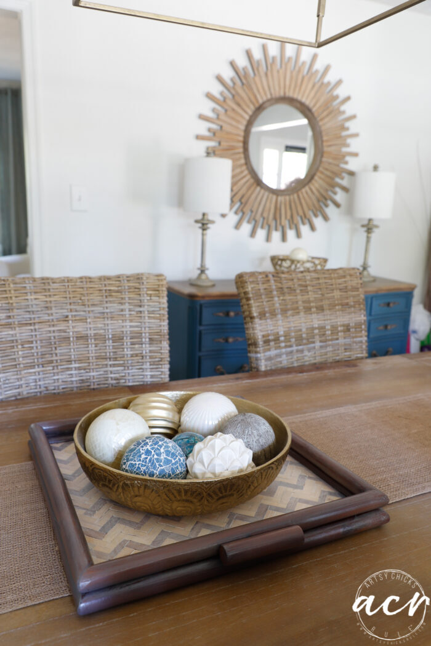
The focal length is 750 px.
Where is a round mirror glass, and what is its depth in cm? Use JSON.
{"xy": [281, 146], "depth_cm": 391.7}
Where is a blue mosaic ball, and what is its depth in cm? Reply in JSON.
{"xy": [155, 459], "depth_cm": 117.9}
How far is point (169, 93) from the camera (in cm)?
352.3
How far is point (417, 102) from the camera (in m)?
4.403
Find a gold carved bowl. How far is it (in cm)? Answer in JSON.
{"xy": [188, 488], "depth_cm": 111.7}
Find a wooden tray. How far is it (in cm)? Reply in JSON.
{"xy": [199, 548], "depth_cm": 108.2}
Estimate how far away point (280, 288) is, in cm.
219.0
